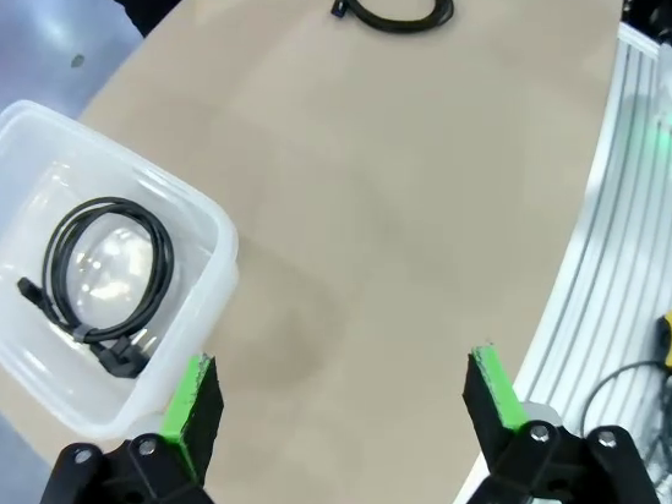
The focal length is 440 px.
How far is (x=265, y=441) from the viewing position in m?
0.38

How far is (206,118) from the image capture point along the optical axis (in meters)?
0.49

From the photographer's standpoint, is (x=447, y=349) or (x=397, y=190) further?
(x=397, y=190)

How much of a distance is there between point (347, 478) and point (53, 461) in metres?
0.32

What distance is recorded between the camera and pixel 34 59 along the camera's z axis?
173.7cm

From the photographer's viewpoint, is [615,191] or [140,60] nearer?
[140,60]

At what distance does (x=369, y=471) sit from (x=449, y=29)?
52.9 centimetres

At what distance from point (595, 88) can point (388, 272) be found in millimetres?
382

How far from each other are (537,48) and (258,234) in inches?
17.26

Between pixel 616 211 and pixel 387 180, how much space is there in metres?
0.41

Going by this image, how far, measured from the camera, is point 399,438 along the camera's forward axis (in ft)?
1.23

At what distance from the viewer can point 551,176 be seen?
451 millimetres

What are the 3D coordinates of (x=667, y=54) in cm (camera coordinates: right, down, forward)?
(68.4, -41.0, 66.4)

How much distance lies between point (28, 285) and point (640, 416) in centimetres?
78.5

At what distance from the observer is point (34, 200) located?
45.2cm

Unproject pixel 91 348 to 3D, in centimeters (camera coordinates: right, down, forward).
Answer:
(-23.1, 9.1, 36.8)

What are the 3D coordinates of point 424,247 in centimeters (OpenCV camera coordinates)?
(8.7, -0.4, 43.0)

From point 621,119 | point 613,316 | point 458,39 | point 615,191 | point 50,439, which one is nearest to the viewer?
point 50,439

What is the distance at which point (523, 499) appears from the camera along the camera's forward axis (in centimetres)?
7.4

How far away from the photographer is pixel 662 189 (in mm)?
605

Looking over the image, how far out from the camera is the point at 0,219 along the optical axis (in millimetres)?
422

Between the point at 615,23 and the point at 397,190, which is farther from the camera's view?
the point at 615,23

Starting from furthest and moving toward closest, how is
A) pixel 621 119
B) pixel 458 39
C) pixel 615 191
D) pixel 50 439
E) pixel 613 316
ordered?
pixel 621 119, pixel 615 191, pixel 613 316, pixel 458 39, pixel 50 439
